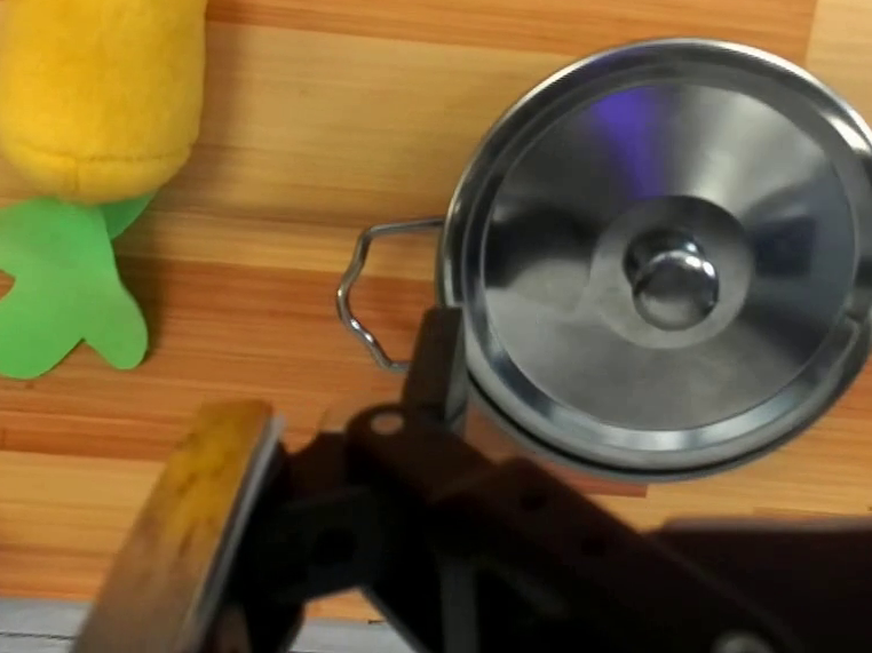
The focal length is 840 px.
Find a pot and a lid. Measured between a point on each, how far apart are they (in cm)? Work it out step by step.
Pot: at (478, 272), depth ~ 18.5 cm
Lid: at (668, 379), depth ~ 19.5 cm
Gap in the image plane ~ 5.0 cm
Depth gap = 19.5 - 18.5 = 1.0 cm
Distance = sqrt(gap in the image plane**2 + depth gap**2) = sqrt(5.0**2 + 1.0**2) = 5.1 cm
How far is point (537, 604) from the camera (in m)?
0.08
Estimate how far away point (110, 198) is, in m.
0.18
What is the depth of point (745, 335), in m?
0.19
